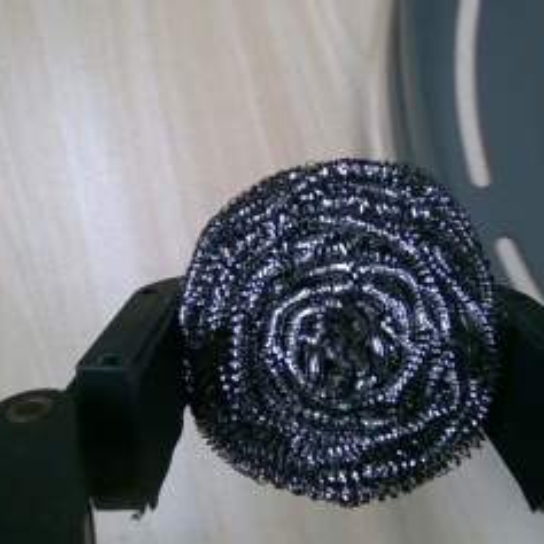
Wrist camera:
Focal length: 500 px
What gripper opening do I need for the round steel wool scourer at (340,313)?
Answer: 4.5cm.
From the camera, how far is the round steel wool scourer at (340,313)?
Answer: 6.5cm.
